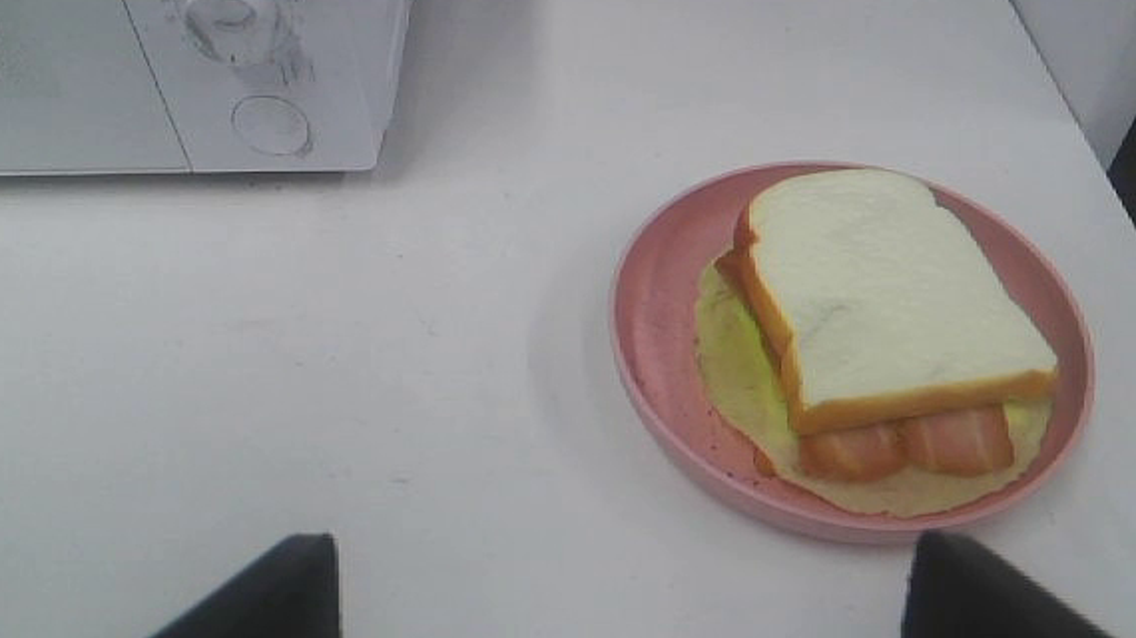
- width of the sandwich?
- ~5.1 inches
- Looking at the picture, what's the actual width of the round button near column 270, row 124?
- ~1.4 inches
- Give me the direct distance from the round button near column 270, row 124 to the sandwich near column 867, row 345.
- ~11.9 inches
